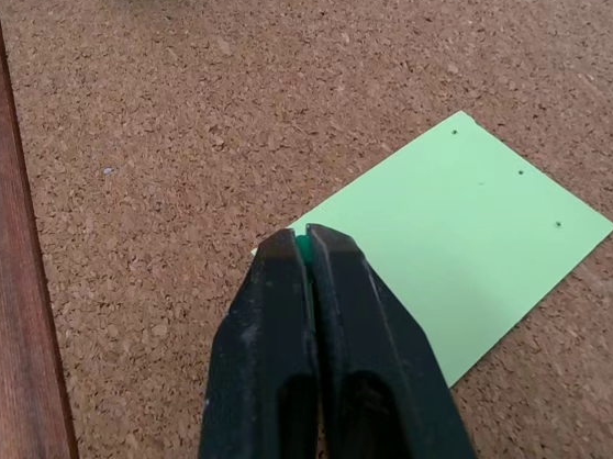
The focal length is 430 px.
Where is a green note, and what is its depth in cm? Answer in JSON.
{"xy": [467, 231], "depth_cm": 11.0}
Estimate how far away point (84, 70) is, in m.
0.14
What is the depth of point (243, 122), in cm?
12.9
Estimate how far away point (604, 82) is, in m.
0.13
